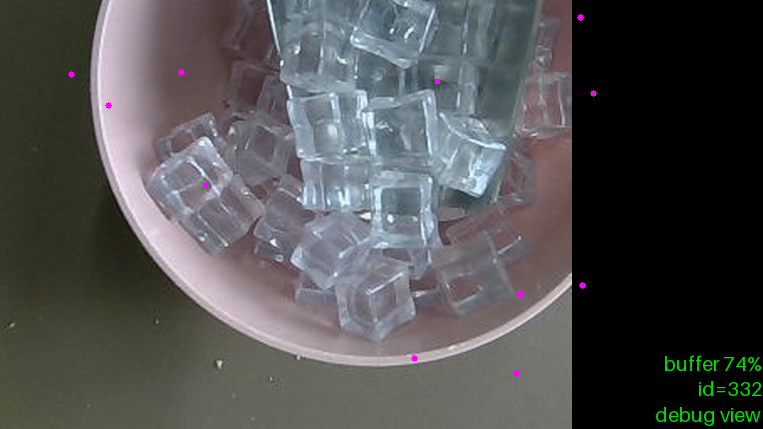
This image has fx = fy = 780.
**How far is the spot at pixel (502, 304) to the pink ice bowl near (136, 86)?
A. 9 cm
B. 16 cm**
B.

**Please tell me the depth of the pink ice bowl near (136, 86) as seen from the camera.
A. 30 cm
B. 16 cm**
A.

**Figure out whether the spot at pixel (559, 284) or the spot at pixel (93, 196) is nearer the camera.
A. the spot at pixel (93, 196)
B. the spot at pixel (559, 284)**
B.

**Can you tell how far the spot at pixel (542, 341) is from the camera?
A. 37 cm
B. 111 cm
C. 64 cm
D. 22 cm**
A.

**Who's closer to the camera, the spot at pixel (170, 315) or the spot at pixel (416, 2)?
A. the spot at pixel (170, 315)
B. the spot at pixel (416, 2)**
B.

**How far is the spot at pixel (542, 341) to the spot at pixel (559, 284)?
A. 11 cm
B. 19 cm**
A.

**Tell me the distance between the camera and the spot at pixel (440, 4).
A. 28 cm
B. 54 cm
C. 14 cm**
A.

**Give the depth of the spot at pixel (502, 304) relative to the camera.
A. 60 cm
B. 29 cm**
B.

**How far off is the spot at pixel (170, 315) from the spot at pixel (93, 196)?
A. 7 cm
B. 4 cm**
A.

